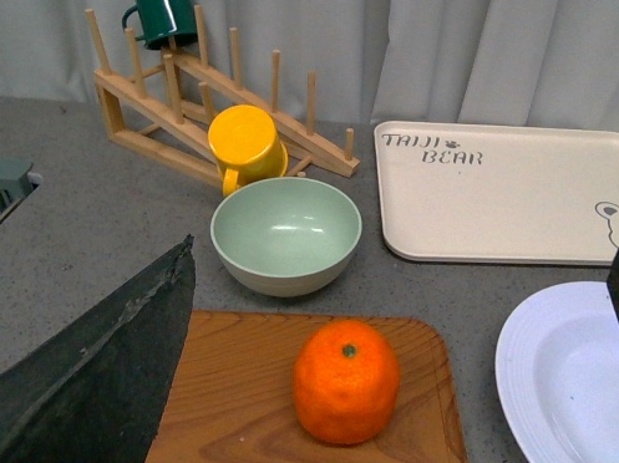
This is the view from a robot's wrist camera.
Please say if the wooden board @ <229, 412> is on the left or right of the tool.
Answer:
left
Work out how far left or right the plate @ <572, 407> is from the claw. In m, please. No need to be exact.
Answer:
right 0.16
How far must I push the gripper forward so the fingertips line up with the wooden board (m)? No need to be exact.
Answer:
0.14
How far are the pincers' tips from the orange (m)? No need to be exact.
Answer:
0.24
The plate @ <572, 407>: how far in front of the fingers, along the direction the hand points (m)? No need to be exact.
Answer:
0.16
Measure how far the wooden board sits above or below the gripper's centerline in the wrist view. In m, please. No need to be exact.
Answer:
down 0.26
